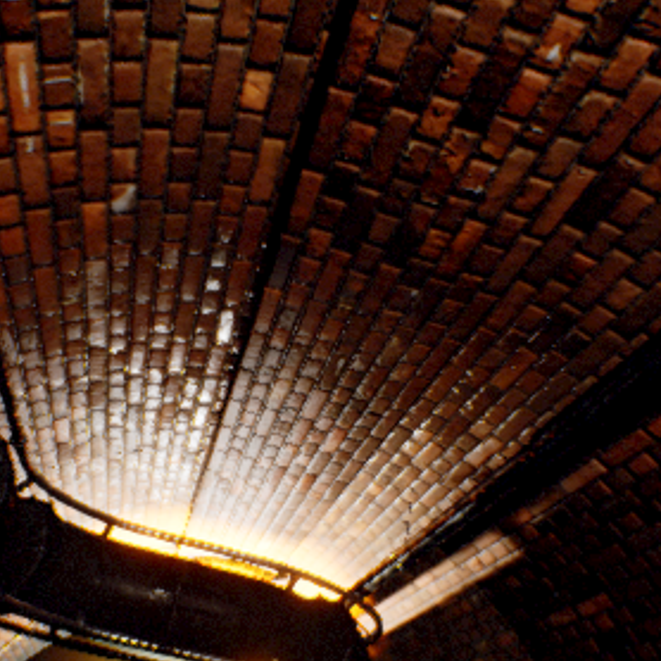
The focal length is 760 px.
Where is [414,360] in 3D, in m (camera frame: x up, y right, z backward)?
(-0.14, 0.34, -3.19)

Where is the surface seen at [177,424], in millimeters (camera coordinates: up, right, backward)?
(-545, -867, -4181)

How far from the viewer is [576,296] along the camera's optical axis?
2.81m

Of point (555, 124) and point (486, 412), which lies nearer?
point (555, 124)

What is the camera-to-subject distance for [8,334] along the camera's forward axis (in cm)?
296

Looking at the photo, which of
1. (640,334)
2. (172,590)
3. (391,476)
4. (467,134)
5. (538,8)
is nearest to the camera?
(538,8)

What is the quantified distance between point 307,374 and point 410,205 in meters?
1.15

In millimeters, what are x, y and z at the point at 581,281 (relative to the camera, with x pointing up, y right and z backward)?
(149, 867, -2760)

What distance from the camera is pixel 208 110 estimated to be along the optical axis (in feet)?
7.71

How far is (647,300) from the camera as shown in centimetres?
268

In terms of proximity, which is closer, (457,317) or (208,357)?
(457,317)

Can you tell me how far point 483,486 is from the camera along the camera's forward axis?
3.15m

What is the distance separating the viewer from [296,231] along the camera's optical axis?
267 centimetres

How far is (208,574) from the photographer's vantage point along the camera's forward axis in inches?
138

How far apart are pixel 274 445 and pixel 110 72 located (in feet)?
7.69

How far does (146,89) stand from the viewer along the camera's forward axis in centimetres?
223

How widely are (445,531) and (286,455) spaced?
103 cm

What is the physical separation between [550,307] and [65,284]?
1.81 metres

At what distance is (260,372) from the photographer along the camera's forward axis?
3459 mm

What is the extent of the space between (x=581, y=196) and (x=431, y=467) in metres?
2.03

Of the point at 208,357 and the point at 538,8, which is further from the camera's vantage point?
the point at 208,357

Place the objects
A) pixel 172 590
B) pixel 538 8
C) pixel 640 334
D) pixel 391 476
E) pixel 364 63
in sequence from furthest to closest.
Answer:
pixel 391 476 > pixel 172 590 > pixel 640 334 > pixel 364 63 > pixel 538 8

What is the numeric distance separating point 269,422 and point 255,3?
220 cm
